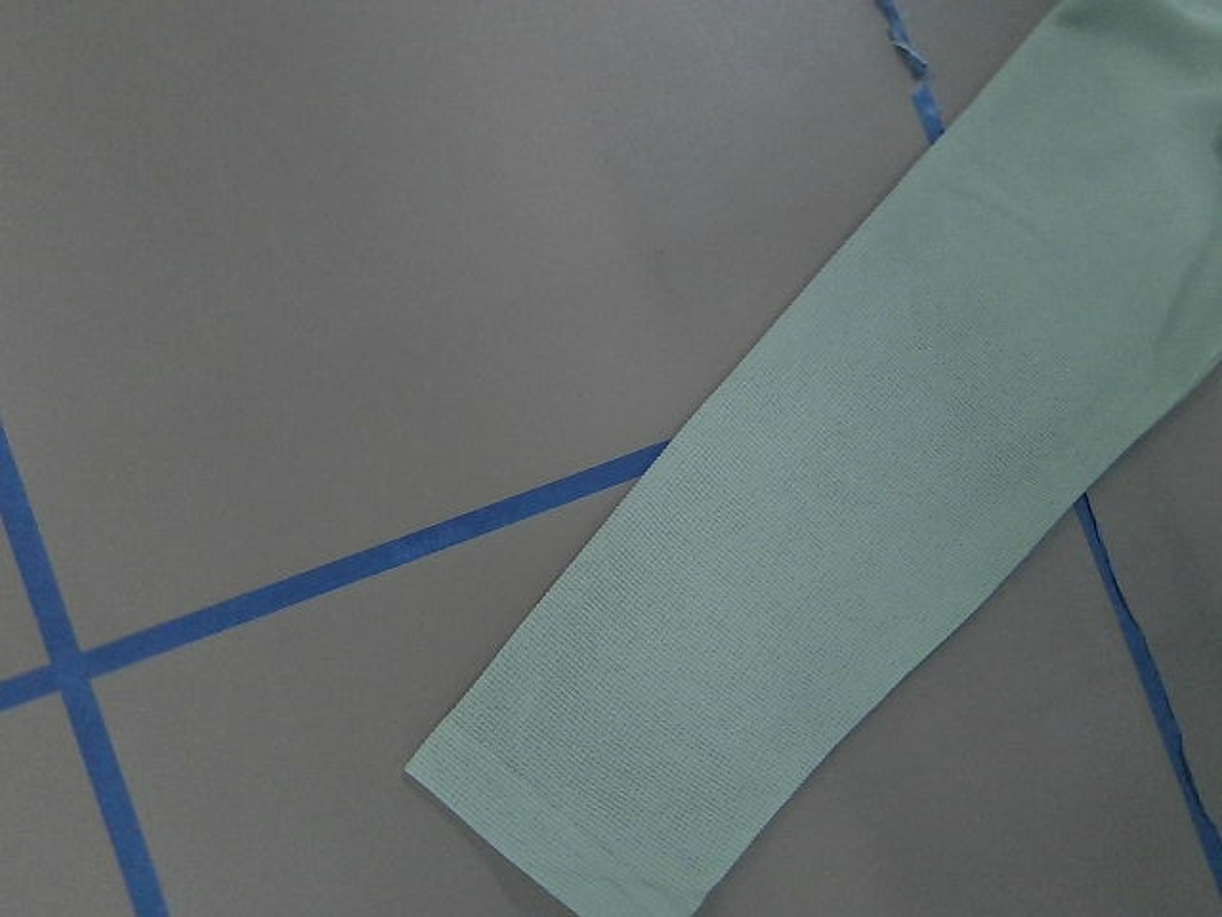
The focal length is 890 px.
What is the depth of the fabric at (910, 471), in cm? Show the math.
True span ≈ 14.3 cm
Opposite edges: (762, 339), (1014, 565)
Span in pixels = √((1014 − 762)² + (565 − 339)²) = 338 px
Depth = focal length × true span / span in pixels = 890 × 14.3 / 338 = 37.7 cm
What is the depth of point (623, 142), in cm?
36.6
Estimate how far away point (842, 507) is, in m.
0.36
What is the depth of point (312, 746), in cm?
31.9
